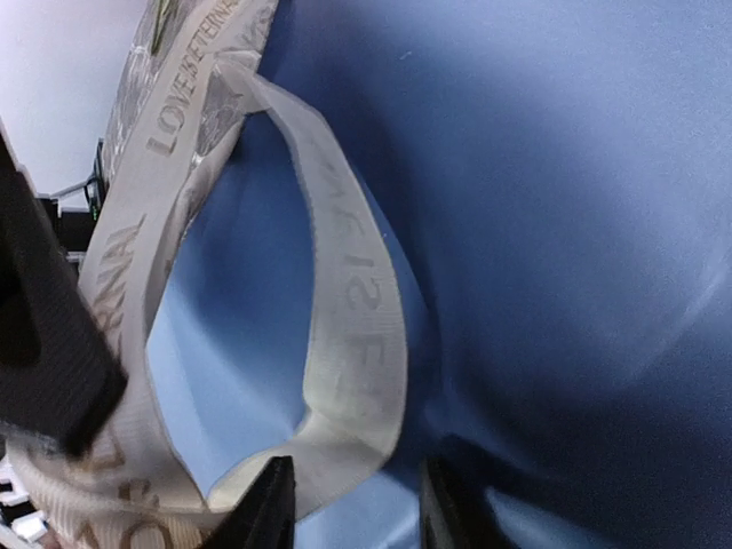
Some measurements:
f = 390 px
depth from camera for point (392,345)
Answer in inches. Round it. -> 4
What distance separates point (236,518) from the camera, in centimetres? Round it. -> 6
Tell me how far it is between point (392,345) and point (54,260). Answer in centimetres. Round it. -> 8
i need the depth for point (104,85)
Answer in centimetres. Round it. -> 50
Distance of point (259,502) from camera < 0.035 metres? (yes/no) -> No
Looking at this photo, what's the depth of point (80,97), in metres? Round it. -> 0.49
